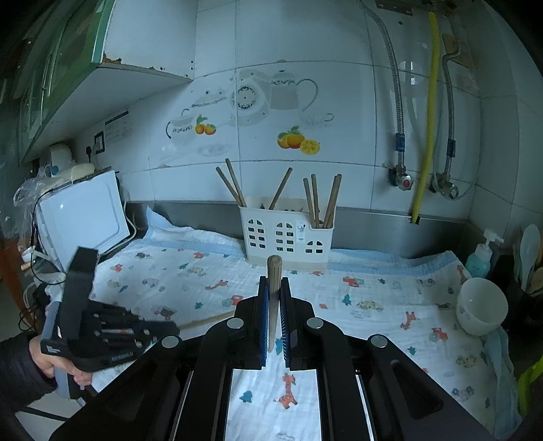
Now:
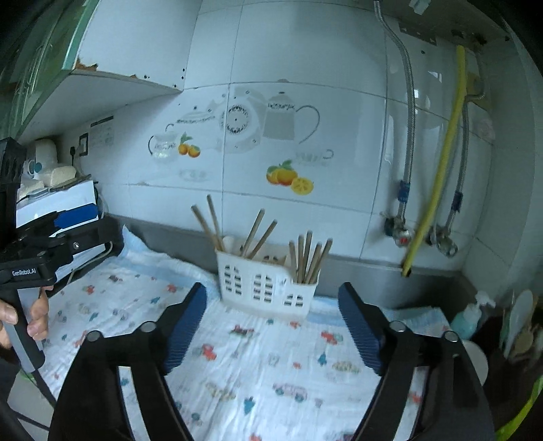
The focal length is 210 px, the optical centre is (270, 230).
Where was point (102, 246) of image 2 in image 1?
[126, 231]
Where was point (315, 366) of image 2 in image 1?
[340, 306]
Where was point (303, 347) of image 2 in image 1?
[327, 291]
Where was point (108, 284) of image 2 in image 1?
[136, 261]
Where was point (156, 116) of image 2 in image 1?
[171, 104]
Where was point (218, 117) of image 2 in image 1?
[229, 97]
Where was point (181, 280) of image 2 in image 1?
[207, 247]
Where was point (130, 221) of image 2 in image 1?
[153, 202]
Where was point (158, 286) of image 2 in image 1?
[185, 255]
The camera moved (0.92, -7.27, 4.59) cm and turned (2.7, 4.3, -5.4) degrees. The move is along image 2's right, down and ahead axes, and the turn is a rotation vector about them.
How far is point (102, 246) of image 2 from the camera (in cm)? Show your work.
Match in image 1: (126, 231)
Lens distortion: too large to triangulate
Depth ≈ 52.6 cm
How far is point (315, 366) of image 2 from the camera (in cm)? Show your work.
Match in image 1: (340, 306)
Lens distortion: too large to triangulate
Depth ≈ 30.3 cm
